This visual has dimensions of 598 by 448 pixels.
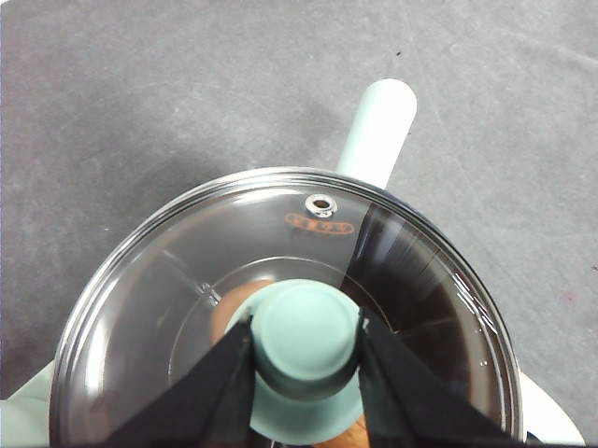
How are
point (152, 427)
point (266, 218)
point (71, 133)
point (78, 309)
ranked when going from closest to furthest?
point (152, 427)
point (78, 309)
point (266, 218)
point (71, 133)

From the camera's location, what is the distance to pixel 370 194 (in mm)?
185

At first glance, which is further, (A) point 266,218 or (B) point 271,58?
(B) point 271,58

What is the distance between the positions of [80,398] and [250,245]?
8.4 centimetres

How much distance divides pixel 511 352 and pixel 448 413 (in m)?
0.103

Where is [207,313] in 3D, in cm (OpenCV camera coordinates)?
(-4.3, 3.9, 18.8)

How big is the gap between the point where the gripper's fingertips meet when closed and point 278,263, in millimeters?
72

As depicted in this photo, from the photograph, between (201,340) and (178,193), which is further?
(178,193)

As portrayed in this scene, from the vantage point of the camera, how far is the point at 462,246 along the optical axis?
33.2 centimetres

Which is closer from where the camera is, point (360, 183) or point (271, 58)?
point (360, 183)

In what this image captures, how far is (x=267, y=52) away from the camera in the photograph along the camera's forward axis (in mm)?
388

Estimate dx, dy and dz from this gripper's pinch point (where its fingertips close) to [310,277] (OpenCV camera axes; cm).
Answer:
(0.1, -0.5, 7.3)

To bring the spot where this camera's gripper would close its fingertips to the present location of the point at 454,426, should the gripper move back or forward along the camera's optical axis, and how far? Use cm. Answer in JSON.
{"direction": "back", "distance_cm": 5.3}

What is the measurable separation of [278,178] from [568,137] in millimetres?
325

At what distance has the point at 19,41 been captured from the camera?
366 millimetres

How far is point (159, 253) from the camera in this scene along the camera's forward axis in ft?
0.557

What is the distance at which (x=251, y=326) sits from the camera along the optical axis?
0.374ft

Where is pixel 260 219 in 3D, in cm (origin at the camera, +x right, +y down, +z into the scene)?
(-2.0, -0.2, 18.4)

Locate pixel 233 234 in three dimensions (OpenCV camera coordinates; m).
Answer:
(-0.031, 0.004, 0.183)

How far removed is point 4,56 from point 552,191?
1.567 ft

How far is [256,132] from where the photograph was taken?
0.355 metres

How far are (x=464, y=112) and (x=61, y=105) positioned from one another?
343 millimetres

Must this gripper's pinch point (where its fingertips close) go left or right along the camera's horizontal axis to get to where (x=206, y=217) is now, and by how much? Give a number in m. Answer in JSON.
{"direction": "left", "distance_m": 0.042}

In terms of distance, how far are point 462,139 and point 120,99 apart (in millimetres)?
292

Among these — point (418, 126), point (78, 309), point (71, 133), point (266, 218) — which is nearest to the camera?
point (78, 309)

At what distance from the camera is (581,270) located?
13.13 inches

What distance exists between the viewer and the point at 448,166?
0.360 meters
